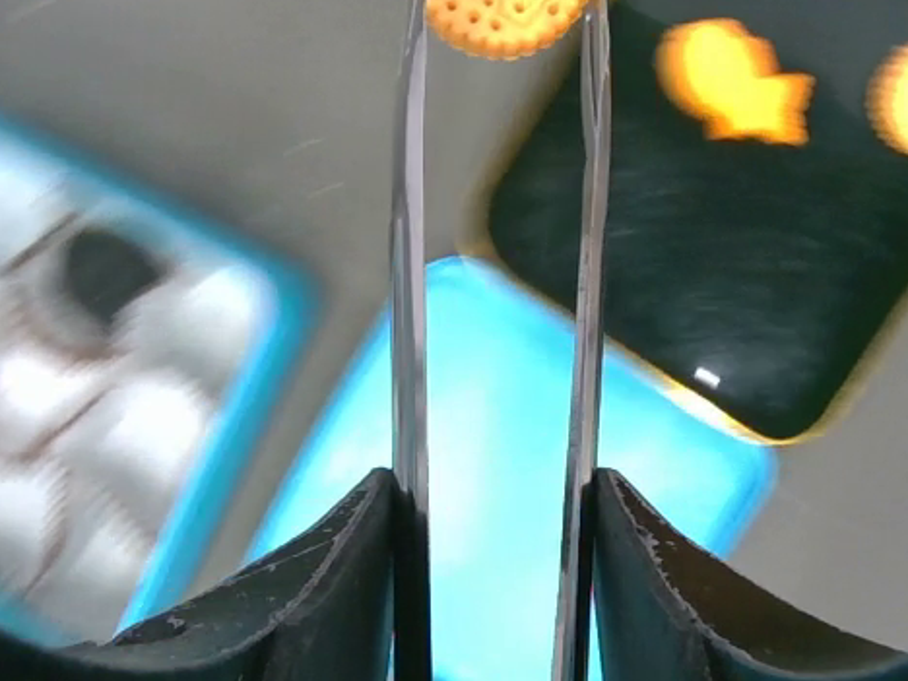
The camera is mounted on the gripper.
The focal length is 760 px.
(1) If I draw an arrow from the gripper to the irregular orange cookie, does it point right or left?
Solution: right
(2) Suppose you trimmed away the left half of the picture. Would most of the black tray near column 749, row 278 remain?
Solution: yes
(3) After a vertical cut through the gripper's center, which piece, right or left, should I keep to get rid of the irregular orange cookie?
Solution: left
